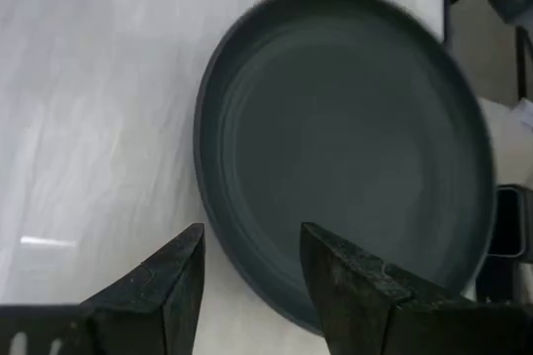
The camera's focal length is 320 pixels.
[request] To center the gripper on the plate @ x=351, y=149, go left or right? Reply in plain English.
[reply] Right.
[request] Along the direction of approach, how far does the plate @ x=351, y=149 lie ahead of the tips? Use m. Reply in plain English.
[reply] Close to 0.099 meters.
